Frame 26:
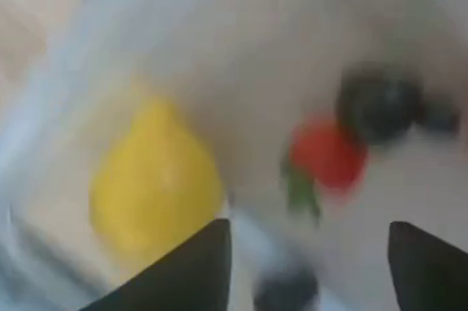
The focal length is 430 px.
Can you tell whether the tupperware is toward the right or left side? Left.
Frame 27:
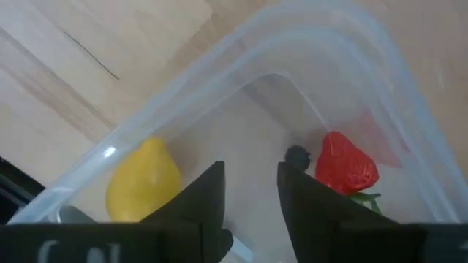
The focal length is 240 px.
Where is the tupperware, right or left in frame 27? Right.
